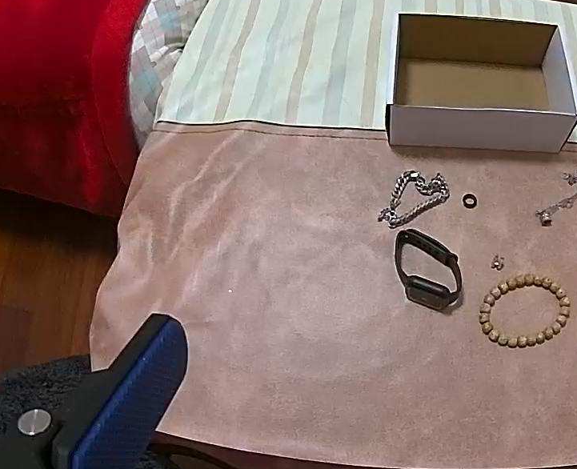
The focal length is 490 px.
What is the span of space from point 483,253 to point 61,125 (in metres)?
0.56

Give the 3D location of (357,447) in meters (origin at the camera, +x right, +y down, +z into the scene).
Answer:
(0.050, 0.177, 0.377)

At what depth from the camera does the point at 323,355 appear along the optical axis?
0.41 m

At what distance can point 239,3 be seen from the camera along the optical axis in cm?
58.3

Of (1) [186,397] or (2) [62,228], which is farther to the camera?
(2) [62,228]

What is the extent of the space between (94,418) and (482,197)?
16.61 inches

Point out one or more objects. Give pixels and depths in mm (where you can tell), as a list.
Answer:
- wooden bead bracelet [523, 310]
- silver chain [414, 196]
- black band [427, 270]
- tiny earring [497, 262]: 409 mm
- cloth-covered table [261, 286]: 444 mm

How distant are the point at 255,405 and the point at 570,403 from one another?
26.9 cm

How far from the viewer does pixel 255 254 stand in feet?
1.49

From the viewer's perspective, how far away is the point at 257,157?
0.49m

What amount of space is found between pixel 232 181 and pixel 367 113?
155 millimetres

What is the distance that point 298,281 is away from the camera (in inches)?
17.29

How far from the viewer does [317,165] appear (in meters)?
0.48

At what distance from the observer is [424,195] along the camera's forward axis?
447mm

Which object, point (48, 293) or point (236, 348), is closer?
point (236, 348)

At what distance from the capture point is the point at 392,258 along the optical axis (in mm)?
431

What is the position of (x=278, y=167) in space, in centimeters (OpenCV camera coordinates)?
(-1.0, -6.5, 48.4)
